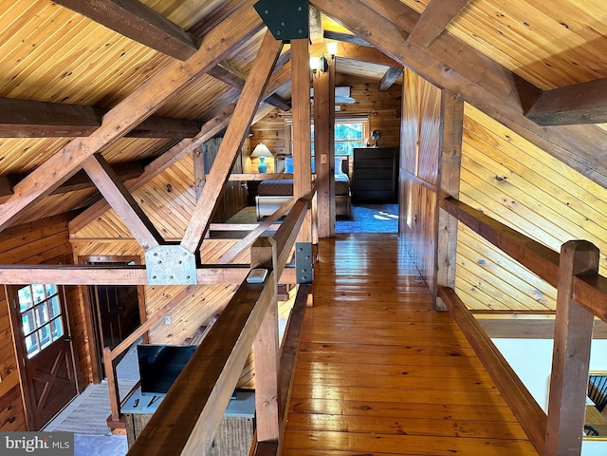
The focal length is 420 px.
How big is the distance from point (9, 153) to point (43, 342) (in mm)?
3549

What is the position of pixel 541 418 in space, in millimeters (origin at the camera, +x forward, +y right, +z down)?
(1625, 922, 738)

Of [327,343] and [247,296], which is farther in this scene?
[327,343]

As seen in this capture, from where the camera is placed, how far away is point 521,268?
3303 mm

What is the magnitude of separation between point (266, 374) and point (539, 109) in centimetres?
212

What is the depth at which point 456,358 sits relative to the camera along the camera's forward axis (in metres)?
2.53

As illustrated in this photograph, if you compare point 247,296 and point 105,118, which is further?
point 105,118

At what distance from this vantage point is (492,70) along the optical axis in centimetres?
258

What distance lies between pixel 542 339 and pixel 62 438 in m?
5.77

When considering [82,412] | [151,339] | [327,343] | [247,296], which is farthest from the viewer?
[151,339]

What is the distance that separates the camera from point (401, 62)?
295 centimetres

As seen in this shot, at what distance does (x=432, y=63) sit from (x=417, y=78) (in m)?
1.74

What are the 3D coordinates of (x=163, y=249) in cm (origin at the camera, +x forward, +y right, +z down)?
(385, -129, 20)

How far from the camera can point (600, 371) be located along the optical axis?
345 centimetres

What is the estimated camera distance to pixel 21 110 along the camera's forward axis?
115 inches

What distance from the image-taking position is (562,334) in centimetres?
131

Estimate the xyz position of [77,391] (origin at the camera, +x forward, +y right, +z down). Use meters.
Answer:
(6.77, -3.65, 2.64)

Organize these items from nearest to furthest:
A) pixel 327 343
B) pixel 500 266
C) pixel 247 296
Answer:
1. pixel 247 296
2. pixel 327 343
3. pixel 500 266

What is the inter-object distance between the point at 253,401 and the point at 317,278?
1746mm

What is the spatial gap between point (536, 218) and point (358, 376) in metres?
1.90

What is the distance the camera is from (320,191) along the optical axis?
544 centimetres

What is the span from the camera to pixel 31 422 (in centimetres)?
560

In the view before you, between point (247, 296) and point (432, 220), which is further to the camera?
point (432, 220)
